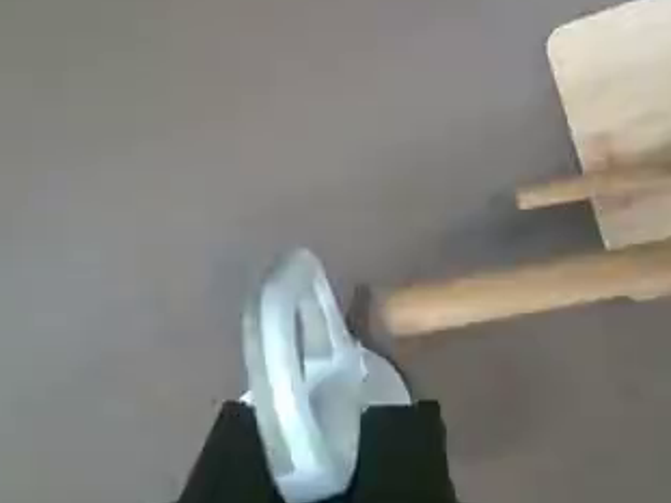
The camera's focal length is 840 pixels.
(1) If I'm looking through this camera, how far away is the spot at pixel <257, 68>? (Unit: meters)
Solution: 0.530 metres.
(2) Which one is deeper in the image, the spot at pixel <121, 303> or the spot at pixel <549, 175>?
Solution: The spot at pixel <121, 303> is further.
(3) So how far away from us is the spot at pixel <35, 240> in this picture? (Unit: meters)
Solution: About 0.623 metres.
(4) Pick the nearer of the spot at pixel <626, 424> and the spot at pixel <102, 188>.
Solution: Pretty sure it's the spot at pixel <626, 424>.
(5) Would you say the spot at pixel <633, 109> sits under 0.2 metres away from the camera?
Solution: nope
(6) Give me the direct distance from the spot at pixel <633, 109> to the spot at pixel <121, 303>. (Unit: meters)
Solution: Somewhere around 0.370 metres.
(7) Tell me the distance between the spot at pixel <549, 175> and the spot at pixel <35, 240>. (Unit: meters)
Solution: That's roughly 0.374 metres.
